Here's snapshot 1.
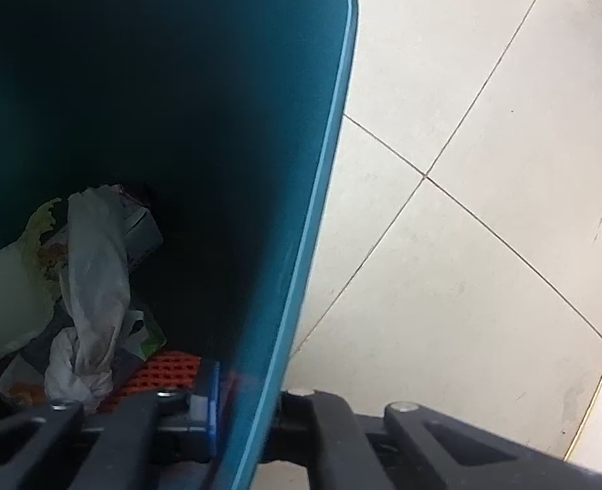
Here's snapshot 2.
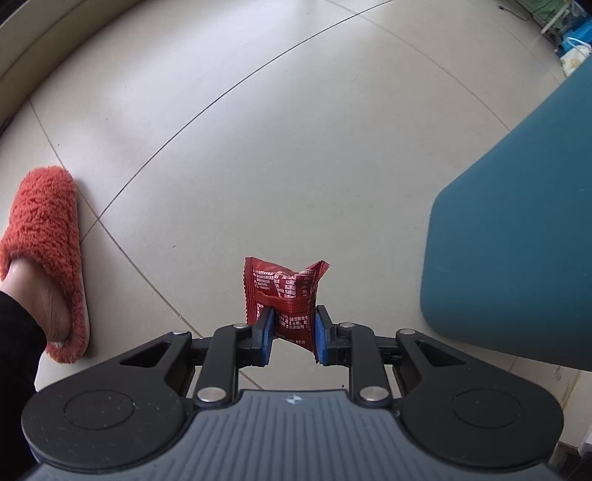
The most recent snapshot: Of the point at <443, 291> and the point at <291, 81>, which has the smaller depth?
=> The point at <443, 291>
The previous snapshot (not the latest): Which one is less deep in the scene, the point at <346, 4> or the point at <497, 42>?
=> The point at <346, 4>
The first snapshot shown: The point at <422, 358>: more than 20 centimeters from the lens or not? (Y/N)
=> Y
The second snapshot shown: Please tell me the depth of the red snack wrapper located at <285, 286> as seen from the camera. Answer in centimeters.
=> About 12.7 centimeters
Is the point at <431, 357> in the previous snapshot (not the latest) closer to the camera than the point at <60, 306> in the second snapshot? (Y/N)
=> N
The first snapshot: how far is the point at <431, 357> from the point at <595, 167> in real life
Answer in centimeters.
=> About 31.3 centimeters
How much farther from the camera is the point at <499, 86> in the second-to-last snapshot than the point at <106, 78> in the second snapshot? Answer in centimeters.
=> 15.5 centimeters
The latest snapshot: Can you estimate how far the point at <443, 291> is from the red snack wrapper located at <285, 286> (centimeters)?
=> About 19.2 centimeters
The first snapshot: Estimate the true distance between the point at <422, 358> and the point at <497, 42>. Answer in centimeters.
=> About 38.7 centimeters
